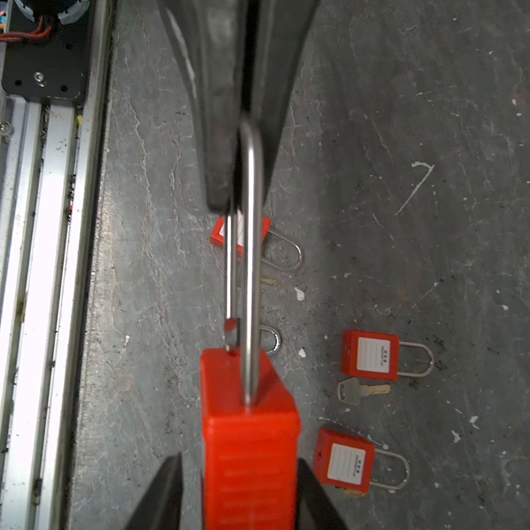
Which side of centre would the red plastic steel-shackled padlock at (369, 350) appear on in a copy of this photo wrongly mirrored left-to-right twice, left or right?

right

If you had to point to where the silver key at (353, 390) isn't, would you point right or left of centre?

left

